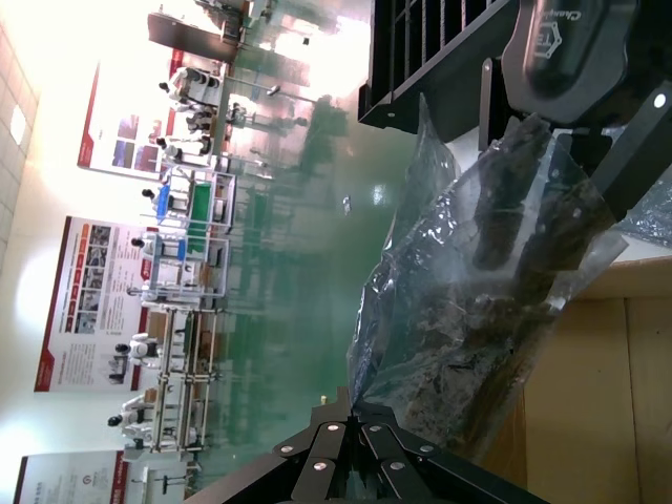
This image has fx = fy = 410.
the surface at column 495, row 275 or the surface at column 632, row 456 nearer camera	surface at column 495, row 275
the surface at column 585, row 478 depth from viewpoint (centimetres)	41.0
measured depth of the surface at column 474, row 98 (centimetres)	53.9
